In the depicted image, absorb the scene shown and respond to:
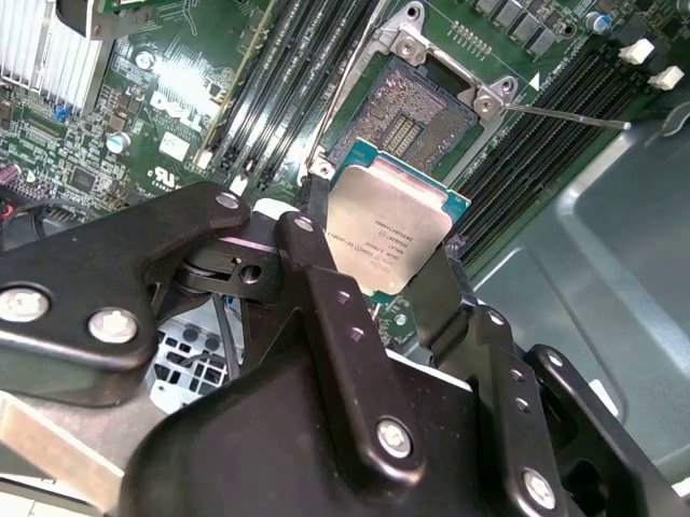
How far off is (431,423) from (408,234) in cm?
8.0

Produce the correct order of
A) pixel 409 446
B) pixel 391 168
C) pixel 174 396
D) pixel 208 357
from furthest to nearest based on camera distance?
pixel 208 357
pixel 174 396
pixel 391 168
pixel 409 446

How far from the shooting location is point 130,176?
0.755ft

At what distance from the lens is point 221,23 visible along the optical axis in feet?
0.618

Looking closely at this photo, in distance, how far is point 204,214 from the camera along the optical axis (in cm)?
9.3

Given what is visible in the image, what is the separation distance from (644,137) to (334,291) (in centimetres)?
19.9

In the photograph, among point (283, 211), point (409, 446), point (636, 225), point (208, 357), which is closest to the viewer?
point (409, 446)

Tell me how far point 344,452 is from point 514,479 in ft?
0.094

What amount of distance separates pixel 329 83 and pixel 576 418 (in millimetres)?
168

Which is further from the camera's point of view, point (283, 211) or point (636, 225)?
point (636, 225)

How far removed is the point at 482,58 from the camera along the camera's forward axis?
0.636ft

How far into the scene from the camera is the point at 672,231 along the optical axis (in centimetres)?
16.9

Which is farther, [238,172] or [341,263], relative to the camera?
[238,172]

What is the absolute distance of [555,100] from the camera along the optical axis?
20.3 cm

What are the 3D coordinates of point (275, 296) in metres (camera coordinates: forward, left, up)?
(0.108, 0.017, -0.010)

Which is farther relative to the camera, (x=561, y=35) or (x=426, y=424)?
(x=561, y=35)

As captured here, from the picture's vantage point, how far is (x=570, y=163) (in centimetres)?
21.7

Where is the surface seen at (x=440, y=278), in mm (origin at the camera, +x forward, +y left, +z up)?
(142, -32, -7)

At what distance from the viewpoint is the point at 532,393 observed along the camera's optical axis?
0.295ft

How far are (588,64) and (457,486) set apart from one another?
0.659ft

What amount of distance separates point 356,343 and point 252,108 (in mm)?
165

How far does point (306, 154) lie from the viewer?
0.220 meters

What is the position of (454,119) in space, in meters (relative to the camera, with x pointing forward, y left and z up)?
(0.207, -0.054, 0.067)
